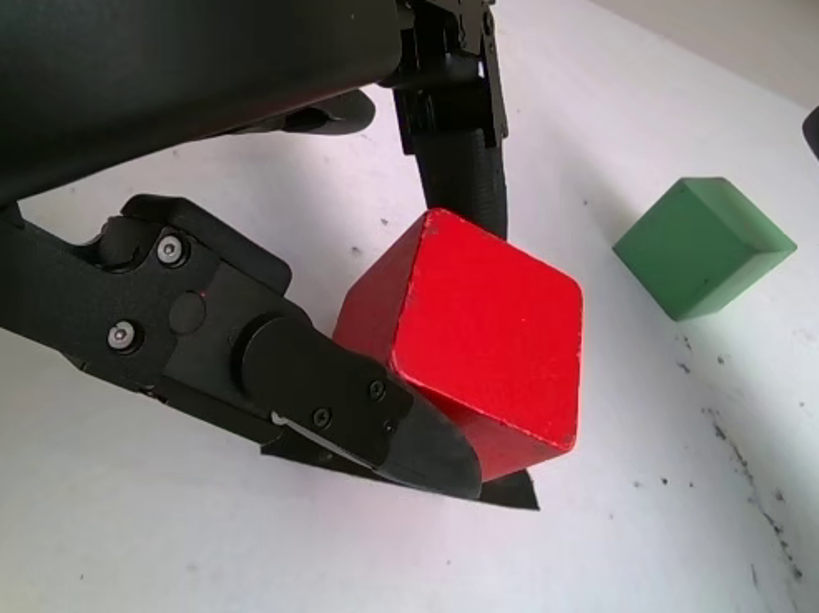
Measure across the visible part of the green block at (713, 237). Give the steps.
Physical size ≈ 6.2 cm
Edge pixels: (654, 297), (750, 201)
Size in pixels = √((750 - 654)² + (297 - 201)²) = 136 px
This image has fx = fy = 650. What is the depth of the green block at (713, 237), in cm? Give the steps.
Distance = focal length · physical size / size in pixels = 650 · 6.2 / 136 = 29.6 cm
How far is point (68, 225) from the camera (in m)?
0.167
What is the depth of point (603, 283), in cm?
28.6
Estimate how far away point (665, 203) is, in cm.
29.5
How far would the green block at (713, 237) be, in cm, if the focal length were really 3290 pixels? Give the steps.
Distance = focal length · physical size / size in pixels = 3290 · 6.2 / 136 = 150.0 cm
